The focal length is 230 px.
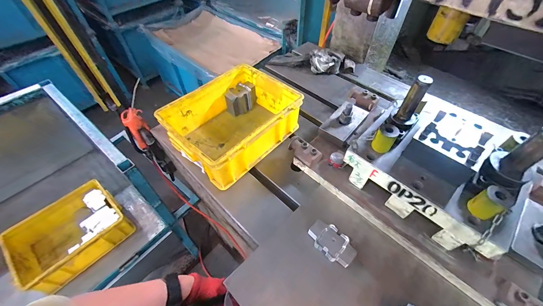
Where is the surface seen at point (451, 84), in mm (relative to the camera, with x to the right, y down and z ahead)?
(1353, -512, 1751)

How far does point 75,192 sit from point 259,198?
1099 mm

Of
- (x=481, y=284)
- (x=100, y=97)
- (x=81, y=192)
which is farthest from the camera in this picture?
(x=81, y=192)

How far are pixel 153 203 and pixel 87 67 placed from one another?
0.53m

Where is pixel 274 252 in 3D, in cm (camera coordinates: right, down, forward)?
(0.6, 22.5, 52.9)

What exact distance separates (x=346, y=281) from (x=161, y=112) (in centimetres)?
64.2

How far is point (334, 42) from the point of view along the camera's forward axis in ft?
3.66

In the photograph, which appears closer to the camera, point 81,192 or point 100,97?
point 100,97

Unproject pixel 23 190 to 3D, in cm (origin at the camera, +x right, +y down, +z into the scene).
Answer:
(-185.9, 27.9, 174.9)

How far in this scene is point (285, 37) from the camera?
6.616ft

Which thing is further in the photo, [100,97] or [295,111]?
[100,97]

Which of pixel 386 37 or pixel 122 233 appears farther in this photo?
pixel 386 37

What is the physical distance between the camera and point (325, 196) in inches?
24.09

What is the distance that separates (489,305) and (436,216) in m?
0.19

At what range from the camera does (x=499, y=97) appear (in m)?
1.58

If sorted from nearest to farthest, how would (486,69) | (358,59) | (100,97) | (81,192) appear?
1. (100,97)
2. (358,59)
3. (81,192)
4. (486,69)

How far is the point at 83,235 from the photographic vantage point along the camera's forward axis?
3.811 ft

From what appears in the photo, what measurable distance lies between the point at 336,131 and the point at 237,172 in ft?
1.00

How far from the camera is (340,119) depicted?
0.69 metres

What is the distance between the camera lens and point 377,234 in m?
0.55

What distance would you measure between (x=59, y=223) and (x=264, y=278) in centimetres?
138.8

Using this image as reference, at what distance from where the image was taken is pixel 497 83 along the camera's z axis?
157.8cm

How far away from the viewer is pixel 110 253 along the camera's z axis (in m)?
1.07
